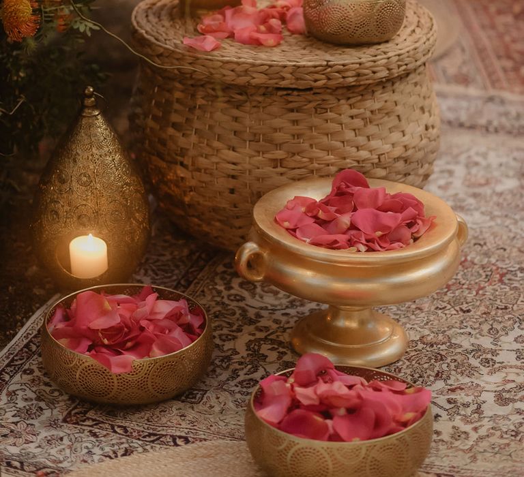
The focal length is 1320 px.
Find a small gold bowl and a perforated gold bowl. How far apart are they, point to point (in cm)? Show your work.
Small gold bowl: at (144, 369), depth ≈ 172.7 cm
Perforated gold bowl: at (339, 453), depth ≈ 155.8 cm
Difference across the image ≈ 25.8 cm
Depth difference = 172.7 - 155.8 = 16.9 cm
Straight-line distance = √(difference across the image² + depth difference²) = √(25.8² + 16.9²) = 30.8 cm
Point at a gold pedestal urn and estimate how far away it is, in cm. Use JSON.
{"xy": [351, 277], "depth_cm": 175.2}
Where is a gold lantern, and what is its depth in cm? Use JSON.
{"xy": [90, 206], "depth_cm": 195.7}
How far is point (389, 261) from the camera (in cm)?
174.3
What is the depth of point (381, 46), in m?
2.004
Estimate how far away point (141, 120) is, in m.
2.141
